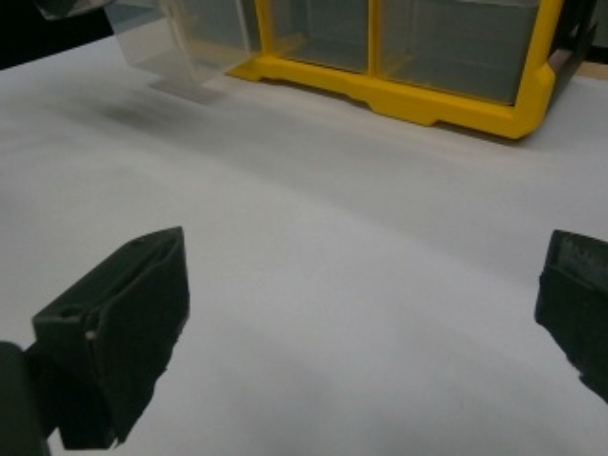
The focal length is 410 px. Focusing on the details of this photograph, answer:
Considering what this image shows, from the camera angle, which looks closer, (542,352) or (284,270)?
(542,352)

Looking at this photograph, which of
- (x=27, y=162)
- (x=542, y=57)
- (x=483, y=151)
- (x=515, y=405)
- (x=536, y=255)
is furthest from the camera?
(x=27, y=162)

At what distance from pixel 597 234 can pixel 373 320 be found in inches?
5.36

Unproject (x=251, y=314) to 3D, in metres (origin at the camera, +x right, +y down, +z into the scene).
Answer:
(-0.025, 0.042, 0.202)

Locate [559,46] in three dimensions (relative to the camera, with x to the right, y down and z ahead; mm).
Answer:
(175, -124, 274)

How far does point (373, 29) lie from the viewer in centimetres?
31.9

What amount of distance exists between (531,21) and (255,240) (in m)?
0.214

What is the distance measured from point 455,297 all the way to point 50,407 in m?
0.173

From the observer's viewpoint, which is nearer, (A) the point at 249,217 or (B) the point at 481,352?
(B) the point at 481,352

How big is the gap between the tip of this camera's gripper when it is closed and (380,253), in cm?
11.6

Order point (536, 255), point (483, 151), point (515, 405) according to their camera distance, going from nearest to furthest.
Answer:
point (515, 405) < point (536, 255) < point (483, 151)

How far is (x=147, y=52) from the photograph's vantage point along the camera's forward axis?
0.398m

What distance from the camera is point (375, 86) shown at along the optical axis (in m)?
0.335

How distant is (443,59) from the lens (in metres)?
0.297

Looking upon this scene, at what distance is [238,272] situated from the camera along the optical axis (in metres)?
0.224

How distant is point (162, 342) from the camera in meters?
0.080

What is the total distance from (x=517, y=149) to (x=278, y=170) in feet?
0.562

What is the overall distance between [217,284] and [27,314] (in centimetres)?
9.9

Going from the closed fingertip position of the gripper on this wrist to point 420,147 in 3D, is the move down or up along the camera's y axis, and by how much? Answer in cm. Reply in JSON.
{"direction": "up", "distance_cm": 6.6}

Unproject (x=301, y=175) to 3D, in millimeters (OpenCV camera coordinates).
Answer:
(-2, -36, 289)

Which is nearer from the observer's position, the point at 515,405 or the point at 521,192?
the point at 515,405

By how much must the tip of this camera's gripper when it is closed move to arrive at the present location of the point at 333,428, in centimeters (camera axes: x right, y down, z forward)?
(-0.2, 7.0, 4.5)

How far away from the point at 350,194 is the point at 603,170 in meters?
0.166

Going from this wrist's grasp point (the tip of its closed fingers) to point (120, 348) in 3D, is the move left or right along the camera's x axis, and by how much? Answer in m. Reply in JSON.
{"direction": "left", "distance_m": 0.043}

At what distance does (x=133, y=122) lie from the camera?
381mm

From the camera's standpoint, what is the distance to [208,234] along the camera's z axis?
0.252 metres

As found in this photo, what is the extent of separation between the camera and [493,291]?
0.646 ft
